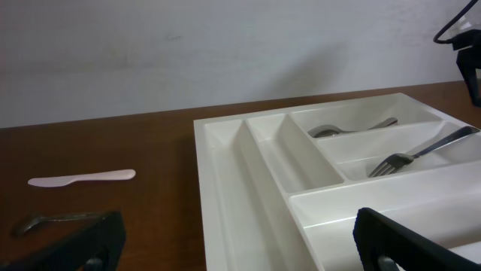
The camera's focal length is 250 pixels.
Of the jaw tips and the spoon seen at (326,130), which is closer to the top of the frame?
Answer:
the spoon seen at (326,130)
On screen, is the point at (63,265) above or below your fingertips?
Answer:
below
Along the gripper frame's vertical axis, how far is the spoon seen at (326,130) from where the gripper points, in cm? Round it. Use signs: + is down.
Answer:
12
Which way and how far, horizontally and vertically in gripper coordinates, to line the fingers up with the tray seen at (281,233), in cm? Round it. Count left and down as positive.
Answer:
-5, 15
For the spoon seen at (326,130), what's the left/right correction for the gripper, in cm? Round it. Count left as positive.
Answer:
-16
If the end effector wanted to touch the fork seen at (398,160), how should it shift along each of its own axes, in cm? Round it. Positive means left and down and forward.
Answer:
-24, 13, 25
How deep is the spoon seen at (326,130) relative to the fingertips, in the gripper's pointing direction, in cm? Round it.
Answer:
35
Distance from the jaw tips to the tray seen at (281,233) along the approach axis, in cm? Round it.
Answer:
13
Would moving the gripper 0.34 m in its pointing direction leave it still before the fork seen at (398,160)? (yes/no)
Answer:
no
